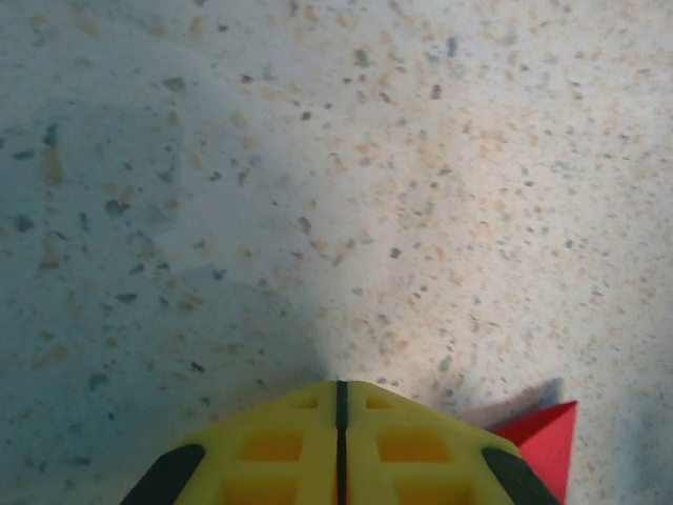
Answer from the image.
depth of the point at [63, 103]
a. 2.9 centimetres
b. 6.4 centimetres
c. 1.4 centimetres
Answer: b
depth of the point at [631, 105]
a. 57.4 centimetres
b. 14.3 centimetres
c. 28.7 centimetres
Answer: b
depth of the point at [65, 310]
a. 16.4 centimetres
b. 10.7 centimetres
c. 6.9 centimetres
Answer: c
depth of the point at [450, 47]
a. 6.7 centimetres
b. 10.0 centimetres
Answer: b
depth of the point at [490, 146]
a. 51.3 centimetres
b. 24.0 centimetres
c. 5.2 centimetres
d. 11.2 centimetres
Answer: d
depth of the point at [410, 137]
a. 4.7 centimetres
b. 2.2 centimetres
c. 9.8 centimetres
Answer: c
